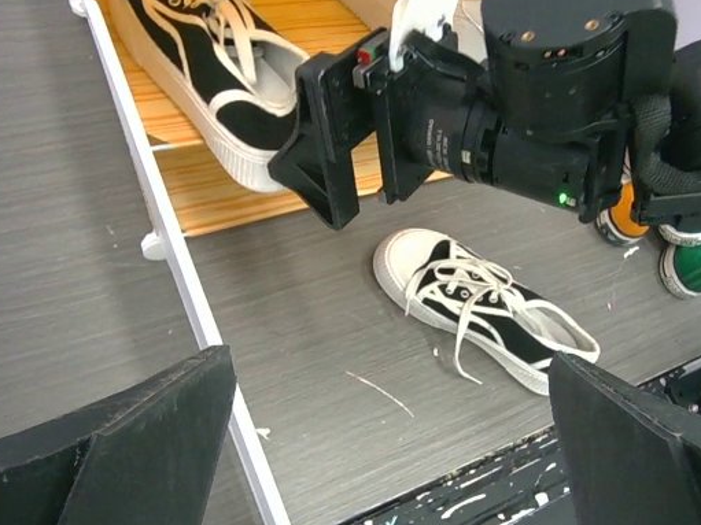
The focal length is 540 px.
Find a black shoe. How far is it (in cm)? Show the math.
Position in the image: (213, 62)
Edge pixels: (172, 99), (271, 26)
Size in the image = sqrt((271 - 172)**2 + (99 - 26)**2) = 123 px
True size ~ 9.1 cm
Distance = focal length * true size / size in the image = 540 * 9.1 / 123 = 40.0 cm
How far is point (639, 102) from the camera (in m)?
0.221
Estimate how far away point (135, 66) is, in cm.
41.4
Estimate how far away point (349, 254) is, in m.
0.577
